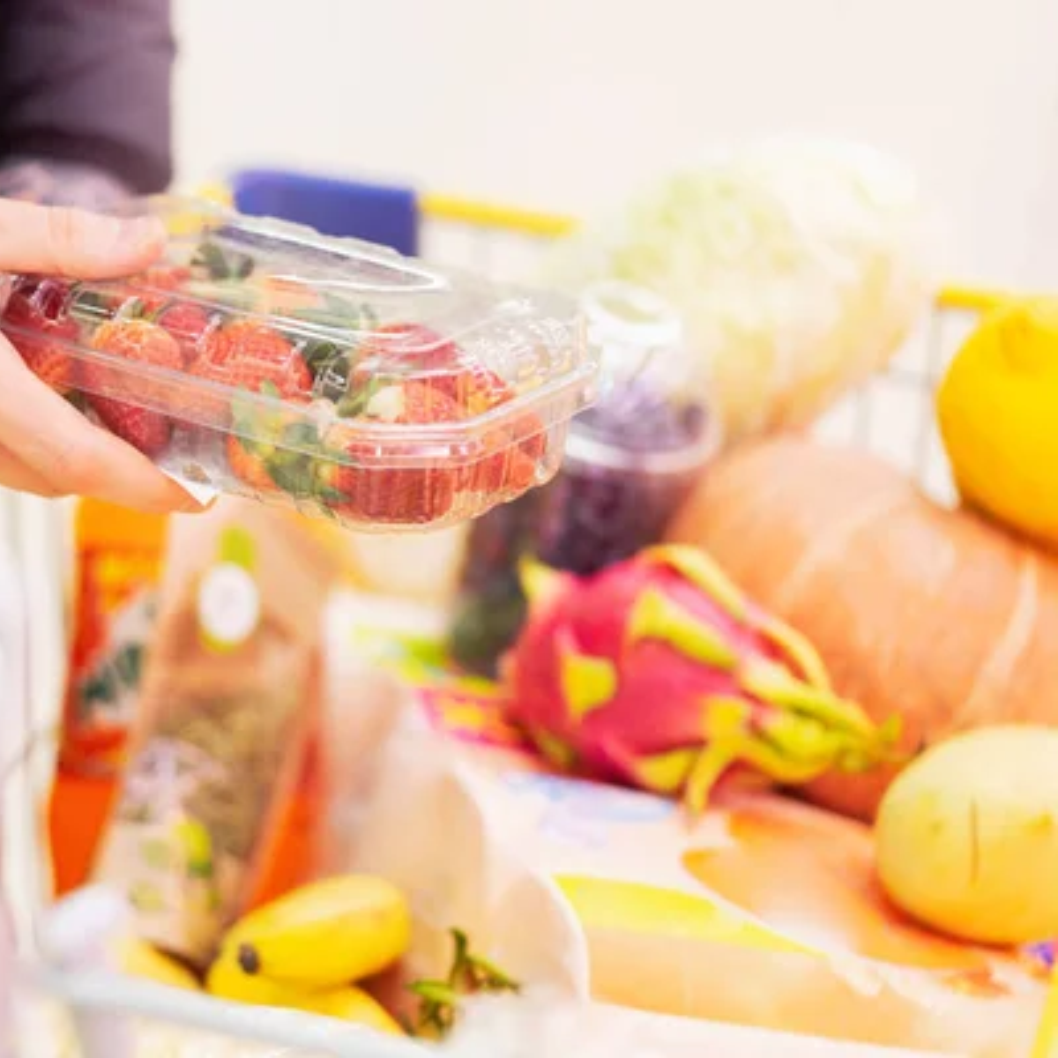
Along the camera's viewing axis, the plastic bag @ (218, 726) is 105 cm out.
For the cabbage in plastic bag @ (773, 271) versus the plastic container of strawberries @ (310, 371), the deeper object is the cabbage in plastic bag.
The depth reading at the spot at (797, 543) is 98 cm.
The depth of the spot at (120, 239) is 82 cm.
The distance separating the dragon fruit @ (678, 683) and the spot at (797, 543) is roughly 8 cm.
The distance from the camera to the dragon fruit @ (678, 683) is 94 cm.
